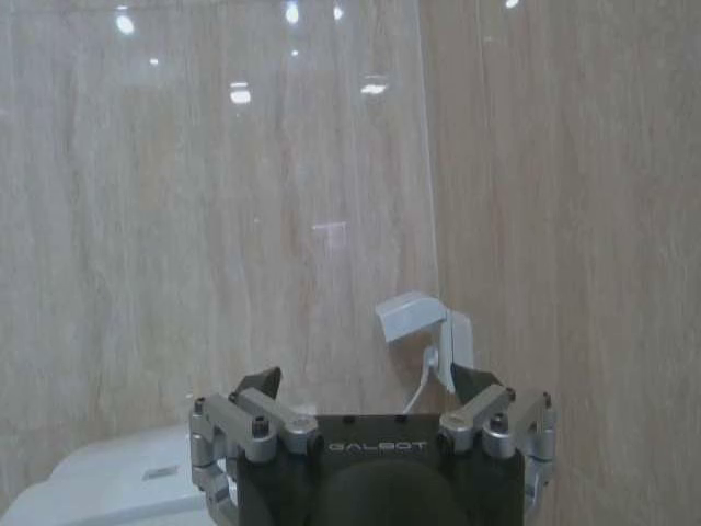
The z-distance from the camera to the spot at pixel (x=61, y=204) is 68 cm.
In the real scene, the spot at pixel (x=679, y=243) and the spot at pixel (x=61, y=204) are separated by 91 cm, point to point.
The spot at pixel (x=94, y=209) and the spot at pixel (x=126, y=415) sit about 30 cm from each other.
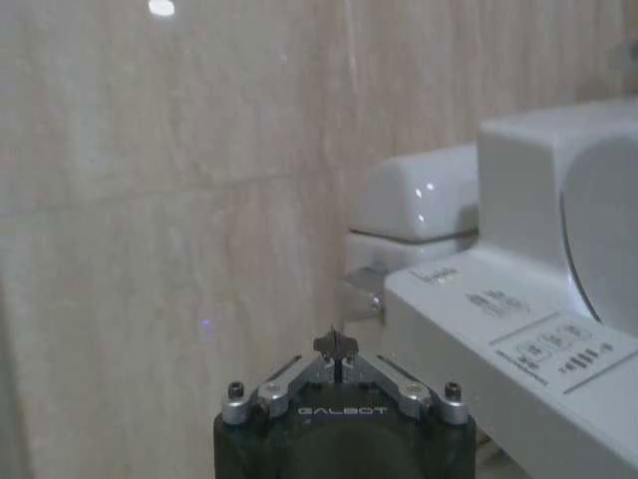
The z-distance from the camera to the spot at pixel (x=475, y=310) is 20 cm.
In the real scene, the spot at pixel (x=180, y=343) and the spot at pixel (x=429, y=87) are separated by 43 cm, point to point.
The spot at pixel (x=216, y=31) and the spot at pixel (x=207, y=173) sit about 13 cm from each other.
